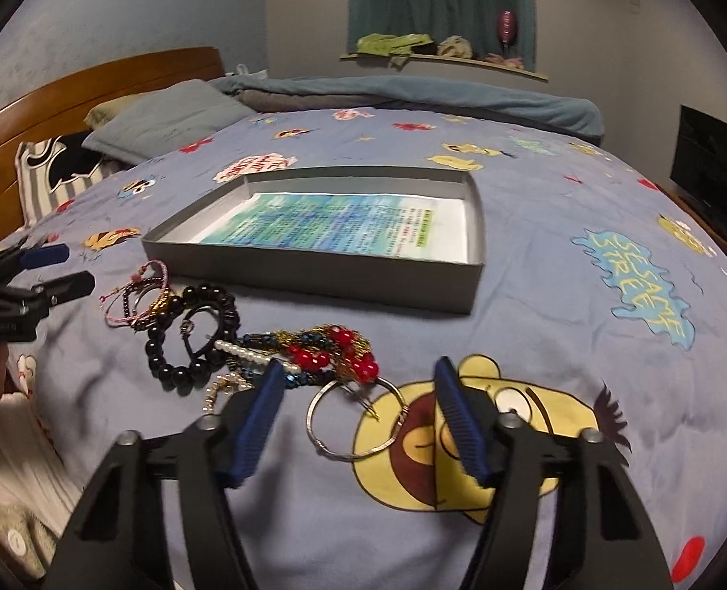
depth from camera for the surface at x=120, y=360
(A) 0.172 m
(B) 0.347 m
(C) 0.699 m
(A) 0.172 m

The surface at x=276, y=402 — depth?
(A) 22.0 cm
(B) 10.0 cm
(B) 10.0 cm

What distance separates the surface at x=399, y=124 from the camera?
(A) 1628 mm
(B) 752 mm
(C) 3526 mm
(B) 752 mm

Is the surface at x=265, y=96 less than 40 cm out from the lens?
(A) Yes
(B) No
(B) No

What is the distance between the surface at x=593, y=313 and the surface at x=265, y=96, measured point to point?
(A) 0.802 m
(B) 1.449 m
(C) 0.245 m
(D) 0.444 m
(B) 1.449 m

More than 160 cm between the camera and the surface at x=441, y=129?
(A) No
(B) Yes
(A) No

